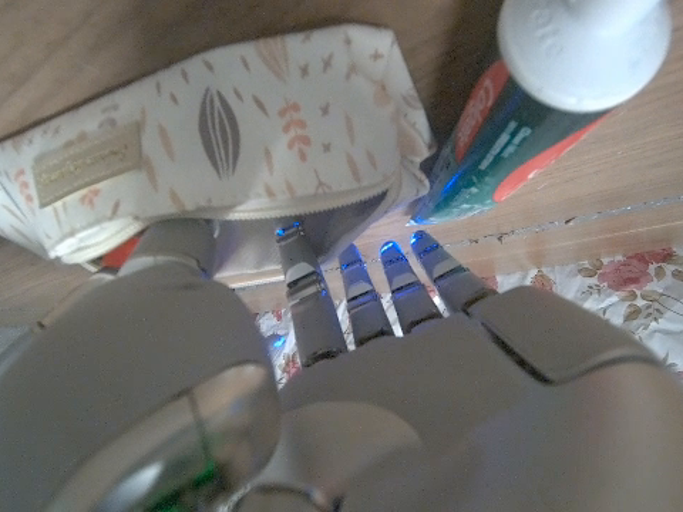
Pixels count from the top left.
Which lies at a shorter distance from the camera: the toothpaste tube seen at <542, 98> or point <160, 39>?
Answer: The toothpaste tube seen at <542, 98>
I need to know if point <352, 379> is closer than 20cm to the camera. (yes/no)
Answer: Yes
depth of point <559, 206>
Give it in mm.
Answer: Around 236mm
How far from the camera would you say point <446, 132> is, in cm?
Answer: Around 13.8cm
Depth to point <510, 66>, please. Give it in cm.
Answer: Around 7.5cm
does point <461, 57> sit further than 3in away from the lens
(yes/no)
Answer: Yes
